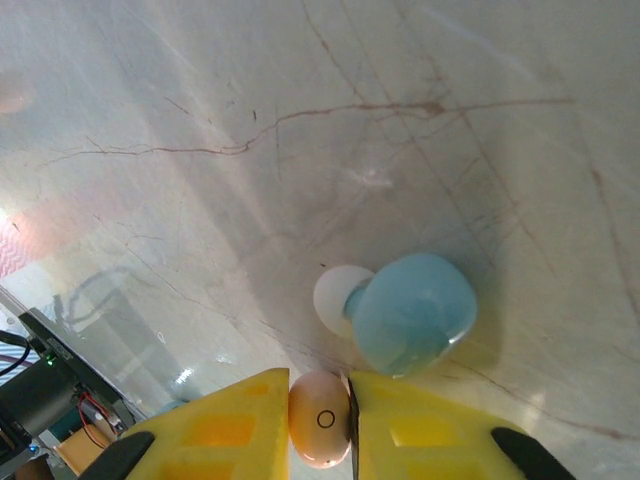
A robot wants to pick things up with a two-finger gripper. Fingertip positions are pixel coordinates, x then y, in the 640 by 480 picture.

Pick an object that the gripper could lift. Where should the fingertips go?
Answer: [[323, 189], [457, 397]]

